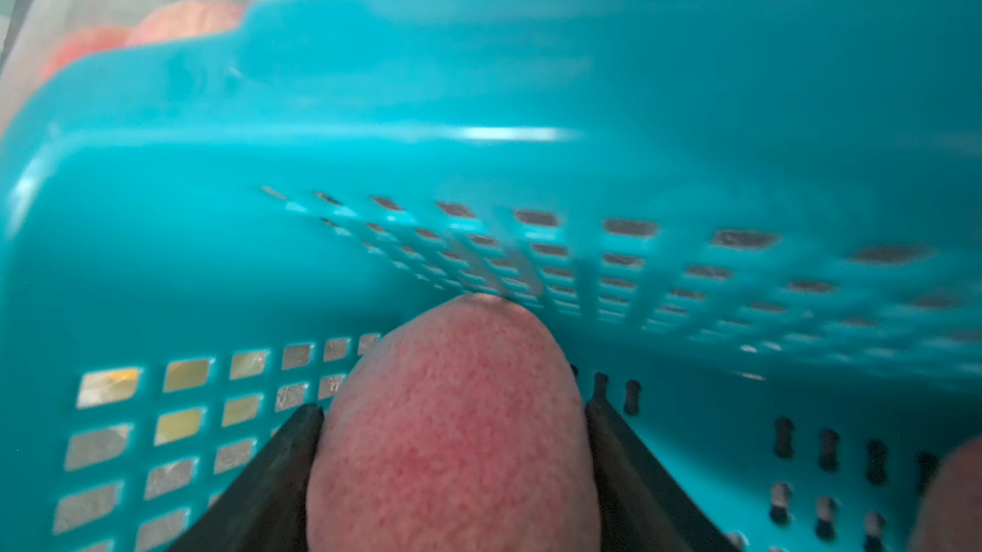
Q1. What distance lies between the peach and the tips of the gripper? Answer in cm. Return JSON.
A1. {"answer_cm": 2.7}

